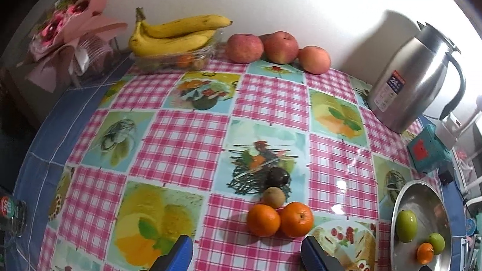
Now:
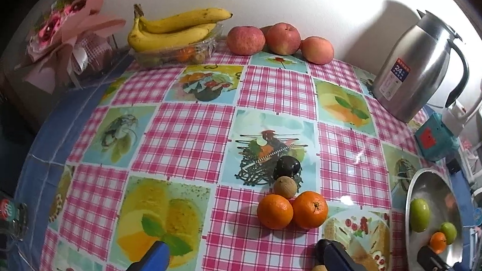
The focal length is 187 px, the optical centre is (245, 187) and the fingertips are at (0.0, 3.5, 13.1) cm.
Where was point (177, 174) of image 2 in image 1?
[173, 181]
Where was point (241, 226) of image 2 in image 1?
[232, 232]
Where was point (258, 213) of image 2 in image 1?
[247, 221]
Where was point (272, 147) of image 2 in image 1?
[263, 157]
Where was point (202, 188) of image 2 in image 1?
[196, 195]
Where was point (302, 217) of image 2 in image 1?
[288, 226]
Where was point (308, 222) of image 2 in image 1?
[293, 232]
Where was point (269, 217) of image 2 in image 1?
[256, 226]
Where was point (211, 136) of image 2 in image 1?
[206, 145]
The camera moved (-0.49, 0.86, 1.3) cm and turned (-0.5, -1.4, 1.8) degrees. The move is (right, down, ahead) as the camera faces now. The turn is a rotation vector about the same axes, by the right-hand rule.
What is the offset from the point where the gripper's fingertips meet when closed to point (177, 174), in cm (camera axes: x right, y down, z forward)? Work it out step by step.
In image 1: (173, 181)
Lens distortion: small
Corrected for the turn = (173, 181) rotated by (0.5, 1.4, -1.8) degrees = (178, 182)
Disparity in y = 182 - 174 = 8 px, too small to triangulate
Depth by eye: about 21.6 cm
Right of the camera: about -8.2 cm
Down from the camera: about -1.6 cm
From the fingertips = (right, down, depth) - fingertips = (-8.2, -1.6, 21.6) - (0.0, 3.5, 13.1) = (-8.2, -5.1, 8.5) cm
Would the fingertips close on that exact spot? no
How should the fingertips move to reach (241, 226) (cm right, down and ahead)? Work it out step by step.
In image 1: (232, 232)
Lens distortion: small
Corrected for the turn = (232, 232) rotated by (0.5, 1.4, -1.8) degrees = (238, 231)
Disparity in y = 231 - 226 = 5 px, too small to triangulate
Depth by eye: about 19.8 cm
Right of the camera = (x - centre x) * depth / focal length = (241 - 245) * 19.8 / 187 = -0.4 cm
Down from the camera = (y - centre y) * depth / focal length = (226 - 187) * 19.8 / 187 = 4.1 cm
From the fingertips = (right, down, depth) - fingertips = (-0.4, 4.1, 19.8) - (0.0, 3.5, 13.1) = (-0.4, 0.6, 6.7) cm
Would the fingertips close on that exact spot? no
